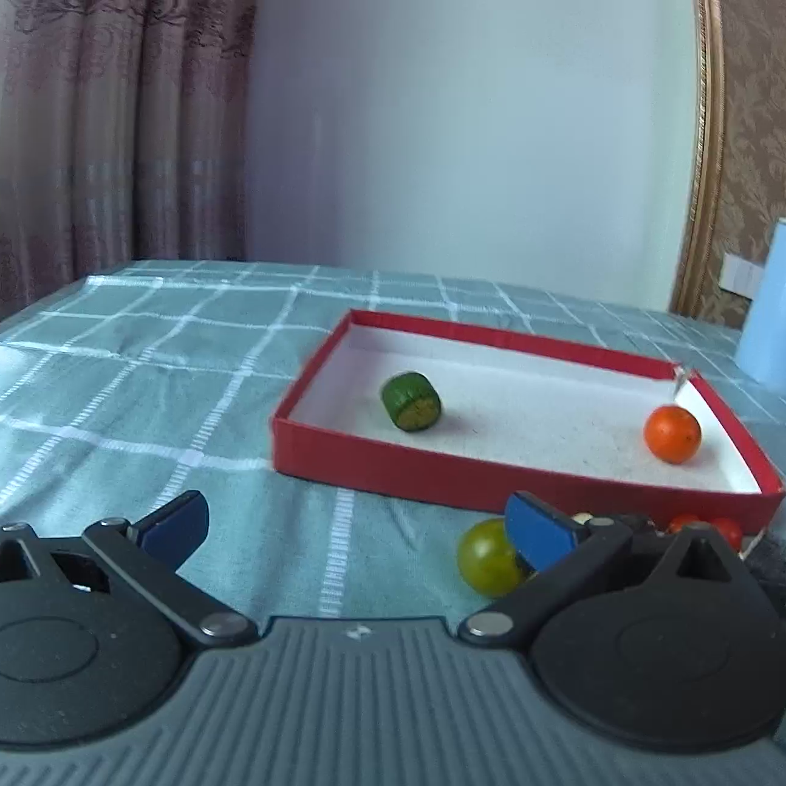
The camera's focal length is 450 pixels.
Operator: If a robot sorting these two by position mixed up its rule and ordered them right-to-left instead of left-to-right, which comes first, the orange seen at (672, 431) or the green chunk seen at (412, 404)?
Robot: The orange.
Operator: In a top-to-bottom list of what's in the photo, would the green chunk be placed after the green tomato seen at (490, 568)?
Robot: No.
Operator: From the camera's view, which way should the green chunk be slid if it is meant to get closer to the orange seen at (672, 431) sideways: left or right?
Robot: Right.
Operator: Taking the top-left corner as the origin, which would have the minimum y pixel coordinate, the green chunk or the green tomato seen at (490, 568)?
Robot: The green chunk.
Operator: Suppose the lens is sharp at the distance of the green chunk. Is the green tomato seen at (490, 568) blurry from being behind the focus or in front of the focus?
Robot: In front of the focus.
